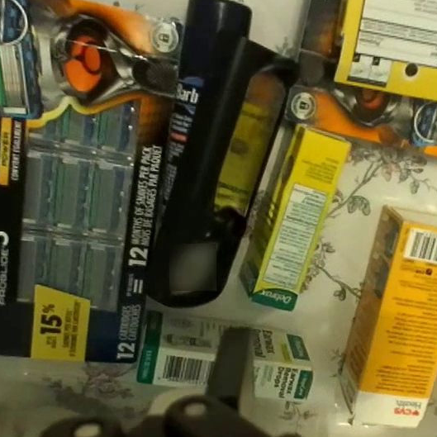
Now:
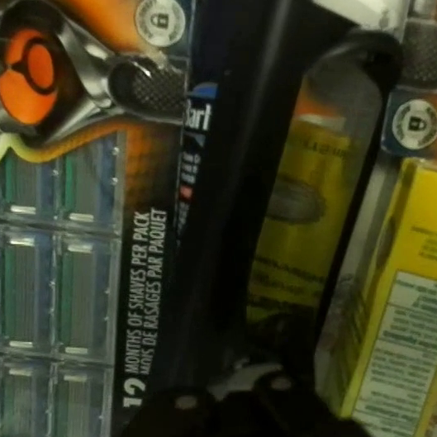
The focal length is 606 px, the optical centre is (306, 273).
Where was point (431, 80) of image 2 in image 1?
[312, 83]
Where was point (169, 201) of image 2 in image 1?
[163, 140]
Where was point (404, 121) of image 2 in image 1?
[297, 104]
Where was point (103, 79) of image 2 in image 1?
[129, 68]
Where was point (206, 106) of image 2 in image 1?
[192, 89]
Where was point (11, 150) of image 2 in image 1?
[70, 106]
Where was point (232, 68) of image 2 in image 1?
[213, 72]
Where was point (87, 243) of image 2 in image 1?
[111, 164]
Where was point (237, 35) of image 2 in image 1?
[217, 56]
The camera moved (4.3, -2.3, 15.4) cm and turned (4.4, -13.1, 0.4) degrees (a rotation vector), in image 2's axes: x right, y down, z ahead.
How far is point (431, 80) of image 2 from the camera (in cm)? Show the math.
Match in image 1: (312, 83)
Lens distortion: small
Corrected for the turn = (312, 83) rotated by (-4.4, 13.1, -0.4) degrees = (451, 128)
Parallax in y = 128 - 80 = 48 px
Pixels from centre = 128 - 273 = -145 px
Depth = (focal length * move down - pixels from centre * move ahead) / parallax = (606 * (-2.3) - (-145) * 15.4) / 48 = (-1393.8 - (-2233)) / 48 = 839.2 / 48 = 17.5 cm
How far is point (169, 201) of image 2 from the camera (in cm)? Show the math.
Match in image 1: (163, 140)
Lens distortion: small
Corrected for the turn = (163, 140) rotated by (-4.4, 13.1, -0.4) degrees = (304, 192)
Parallax in x = 304 - 169 = 135 px
Pixels from centre = 304 - 306 = -2 px
Depth = (focal length * move right - pixels from centre * move ahead) / parallax = (606 * 4.3 - (-2) * 15.4) / 135 = (2605.8 - (-30.8)) / 135 = 2636.6 / 135 = 19.5 cm
